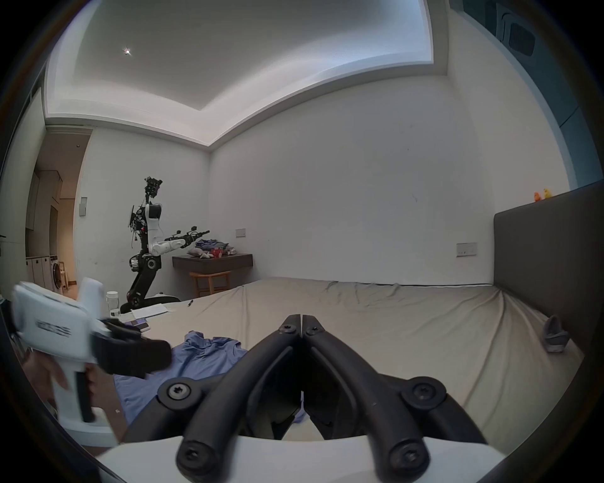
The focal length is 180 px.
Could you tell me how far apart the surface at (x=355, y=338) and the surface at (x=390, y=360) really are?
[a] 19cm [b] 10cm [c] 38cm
[a]
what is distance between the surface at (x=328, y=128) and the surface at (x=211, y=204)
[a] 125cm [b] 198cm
[b]
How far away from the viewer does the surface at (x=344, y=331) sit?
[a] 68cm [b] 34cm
[a]
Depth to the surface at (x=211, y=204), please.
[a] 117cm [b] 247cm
[b]
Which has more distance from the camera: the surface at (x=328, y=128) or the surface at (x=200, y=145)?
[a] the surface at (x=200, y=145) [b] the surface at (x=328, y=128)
[a]
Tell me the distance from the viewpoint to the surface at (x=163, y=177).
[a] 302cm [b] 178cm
[b]
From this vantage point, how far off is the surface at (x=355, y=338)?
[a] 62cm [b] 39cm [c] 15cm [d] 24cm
[a]
